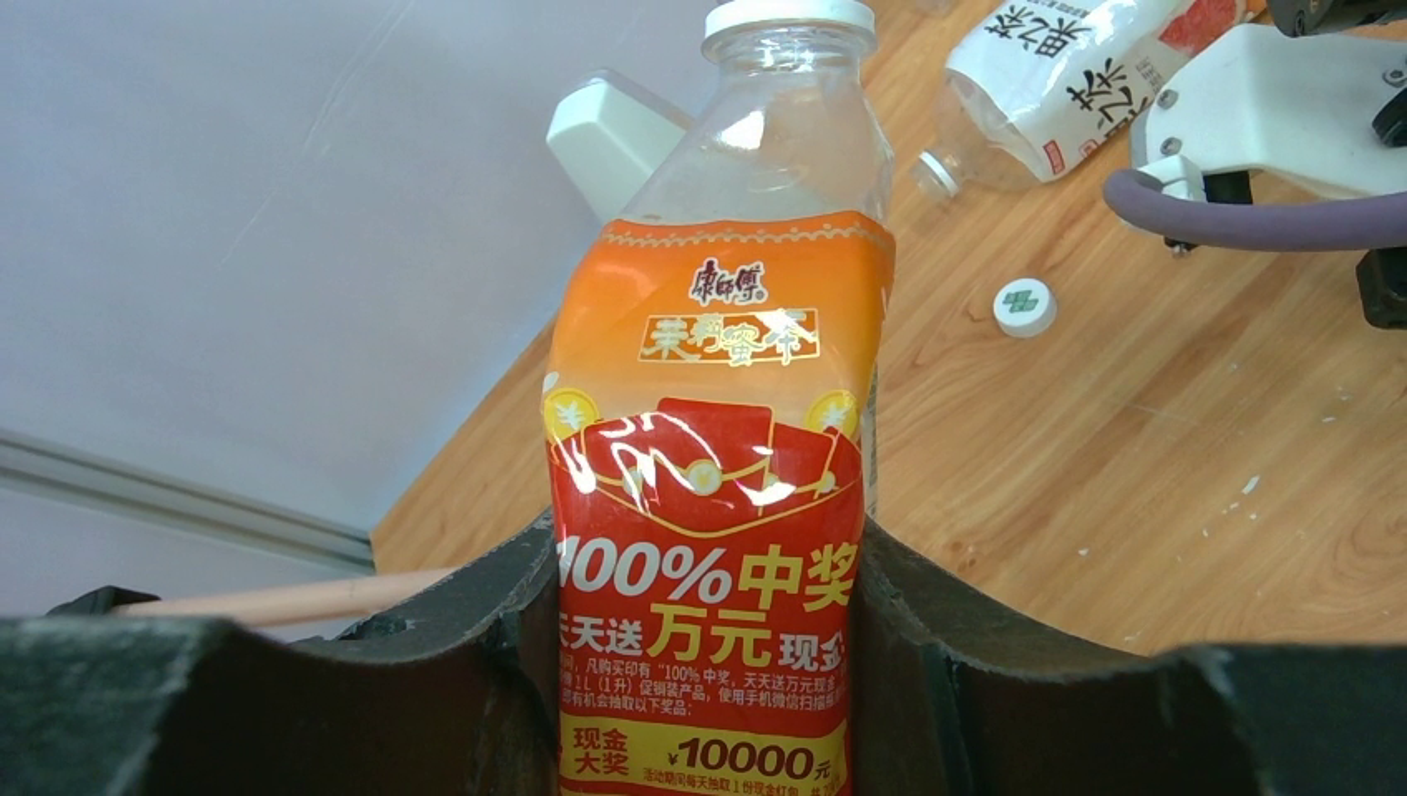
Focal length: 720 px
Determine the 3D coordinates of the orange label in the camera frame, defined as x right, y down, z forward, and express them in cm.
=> (0.0, -0.9, 10.0)
